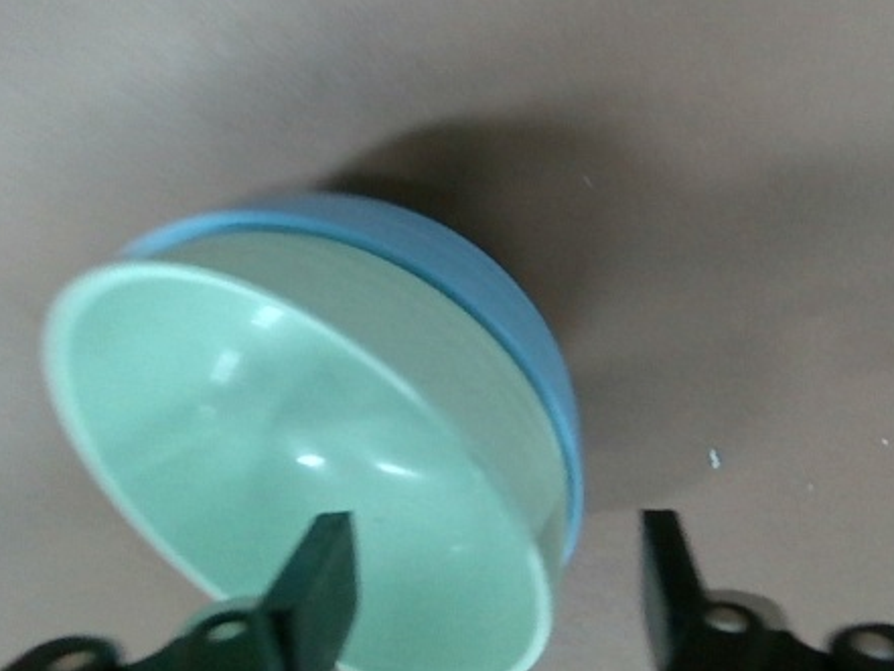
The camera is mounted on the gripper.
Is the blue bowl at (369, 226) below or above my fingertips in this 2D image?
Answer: above
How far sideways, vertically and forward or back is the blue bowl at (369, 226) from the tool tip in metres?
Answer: left 0.029 m; up 0.066 m; forward 0.020 m
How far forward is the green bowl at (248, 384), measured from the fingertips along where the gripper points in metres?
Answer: 0.065 m
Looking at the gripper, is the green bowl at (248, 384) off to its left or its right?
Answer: left
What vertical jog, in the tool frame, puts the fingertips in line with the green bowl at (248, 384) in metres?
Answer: up 0.017 m
